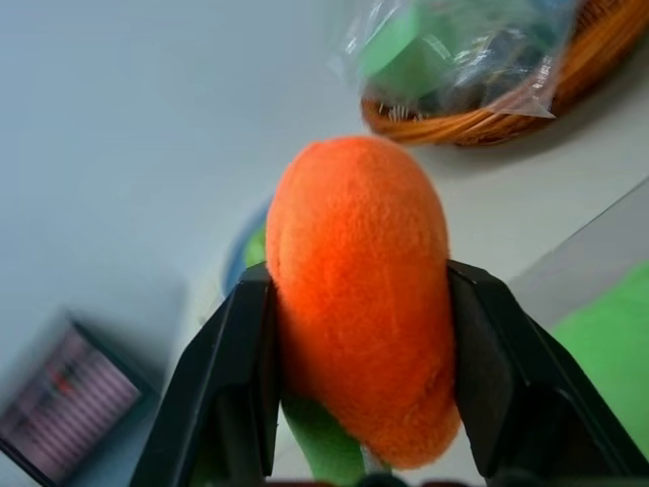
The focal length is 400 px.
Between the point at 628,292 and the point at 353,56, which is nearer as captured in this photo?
the point at 628,292

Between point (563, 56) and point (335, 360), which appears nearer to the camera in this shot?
point (335, 360)

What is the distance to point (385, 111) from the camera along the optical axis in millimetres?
367

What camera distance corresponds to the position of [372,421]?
73 mm

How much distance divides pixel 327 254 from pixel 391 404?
0.030 m

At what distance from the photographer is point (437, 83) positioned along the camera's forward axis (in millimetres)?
298

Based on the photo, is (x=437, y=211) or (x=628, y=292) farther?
(x=628, y=292)

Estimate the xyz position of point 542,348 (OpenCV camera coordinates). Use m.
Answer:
(0.036, 0.017, 0.065)

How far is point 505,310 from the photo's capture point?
6.9 centimetres

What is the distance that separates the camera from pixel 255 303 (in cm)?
7.1

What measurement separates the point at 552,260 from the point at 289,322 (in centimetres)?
21.6

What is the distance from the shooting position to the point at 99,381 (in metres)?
0.637

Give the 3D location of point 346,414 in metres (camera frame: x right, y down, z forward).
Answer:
(0.004, 0.031, 0.073)

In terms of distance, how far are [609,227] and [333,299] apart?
8.87 inches

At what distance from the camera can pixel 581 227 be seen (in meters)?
0.239

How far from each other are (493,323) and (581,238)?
0.683ft

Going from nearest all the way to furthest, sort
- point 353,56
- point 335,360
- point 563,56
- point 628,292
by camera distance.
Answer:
point 335,360 → point 628,292 → point 563,56 → point 353,56

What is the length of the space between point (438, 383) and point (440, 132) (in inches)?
10.25

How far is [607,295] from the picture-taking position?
0.551 ft

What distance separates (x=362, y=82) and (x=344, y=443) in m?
0.331

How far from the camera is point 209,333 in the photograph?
2.68 inches

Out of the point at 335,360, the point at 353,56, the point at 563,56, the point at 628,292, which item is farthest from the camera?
the point at 353,56

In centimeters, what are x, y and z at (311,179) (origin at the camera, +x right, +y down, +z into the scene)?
(-0.2, -1.3, 8.0)
